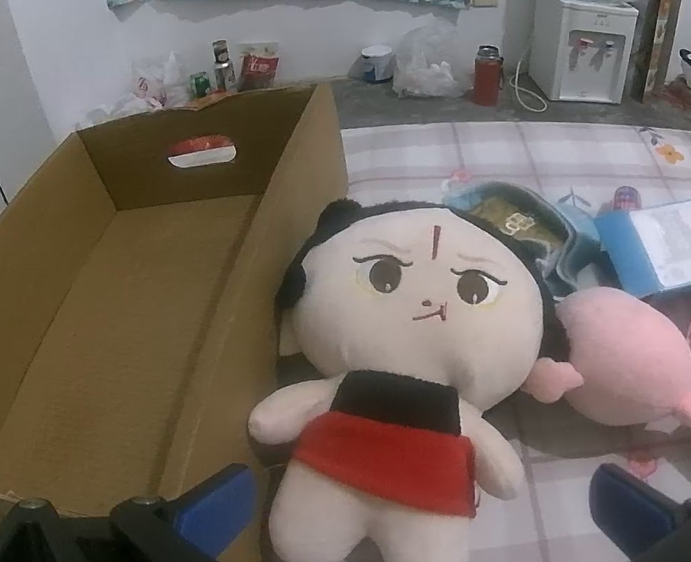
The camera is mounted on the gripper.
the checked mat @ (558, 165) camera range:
49.2cm.
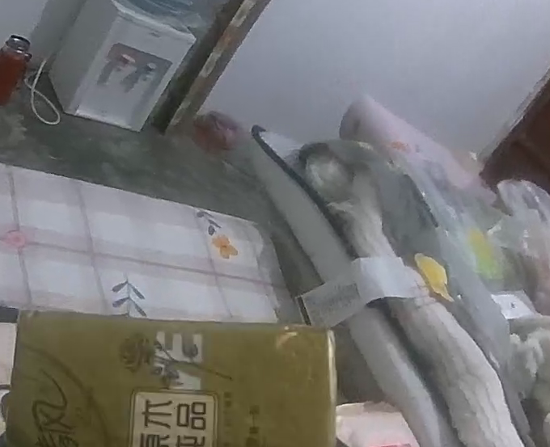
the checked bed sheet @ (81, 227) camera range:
55.6cm.
